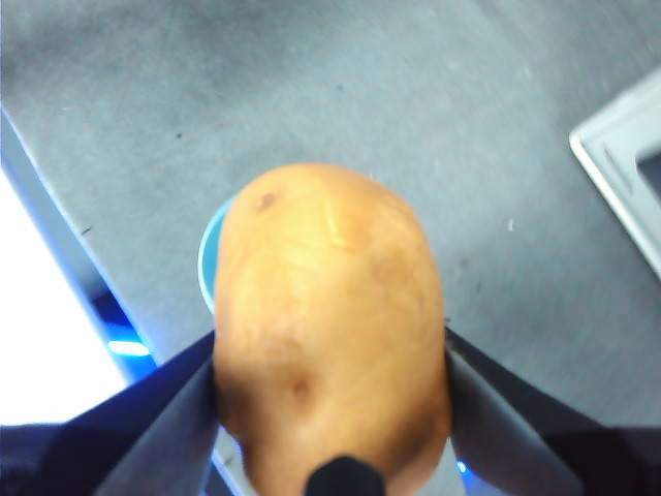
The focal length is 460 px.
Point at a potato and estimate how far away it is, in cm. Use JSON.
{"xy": [332, 309], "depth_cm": 9.2}
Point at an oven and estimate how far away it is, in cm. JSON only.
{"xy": [626, 156], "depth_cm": 35.2}
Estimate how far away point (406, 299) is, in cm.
9.9
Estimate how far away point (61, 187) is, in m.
0.387
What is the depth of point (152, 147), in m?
0.396
